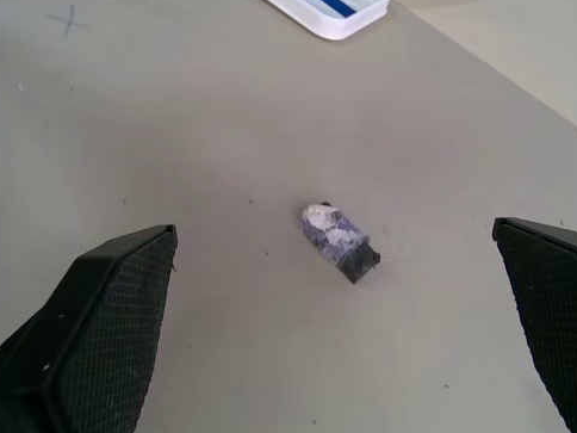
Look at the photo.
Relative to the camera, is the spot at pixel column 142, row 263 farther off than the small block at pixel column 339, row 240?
no
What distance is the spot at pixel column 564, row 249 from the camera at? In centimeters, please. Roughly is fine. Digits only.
8
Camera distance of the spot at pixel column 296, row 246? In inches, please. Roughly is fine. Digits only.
9
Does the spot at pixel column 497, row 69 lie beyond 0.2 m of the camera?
yes
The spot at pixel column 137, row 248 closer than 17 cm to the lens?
yes
